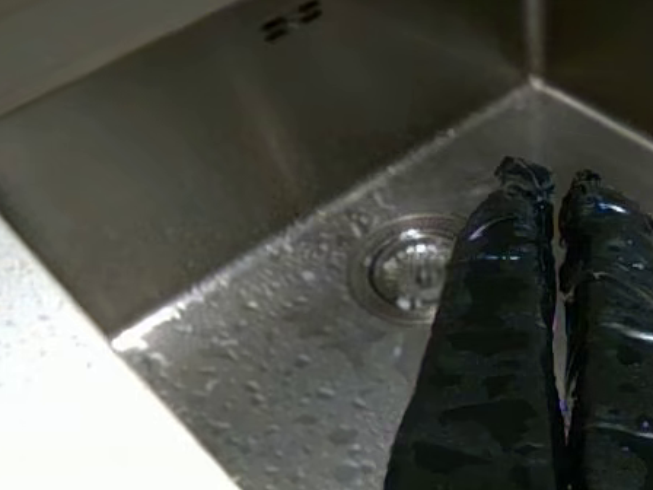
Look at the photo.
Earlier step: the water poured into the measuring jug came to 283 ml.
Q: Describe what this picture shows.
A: Two dark, shiny wrapped gripper fingers reach over a wet stainless steel sink with a round drain, next to a pale counter.
Q: Looking at this photo, is the point at (x=145, y=41) or the point located at (x=403, y=263) farther from where the picture was taken? Answer in JSON.
A: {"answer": "point located at (x=403, y=263)"}
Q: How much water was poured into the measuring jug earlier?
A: 283 ml
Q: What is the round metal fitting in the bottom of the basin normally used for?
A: It lets water drain out of the basin.
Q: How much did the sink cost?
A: I can't tell the sink's price from a photo.
